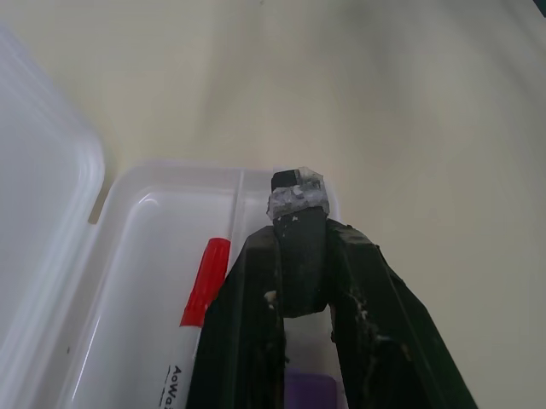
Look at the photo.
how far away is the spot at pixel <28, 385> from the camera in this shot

around 10.7 cm

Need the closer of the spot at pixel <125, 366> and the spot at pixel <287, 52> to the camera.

the spot at pixel <125, 366>

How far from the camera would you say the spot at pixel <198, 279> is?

around 12.2 cm

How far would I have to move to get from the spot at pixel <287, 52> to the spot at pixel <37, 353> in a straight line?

around 21.3 cm

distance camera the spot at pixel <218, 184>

around 15.4 cm

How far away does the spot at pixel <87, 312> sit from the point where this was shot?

around 12.4 cm

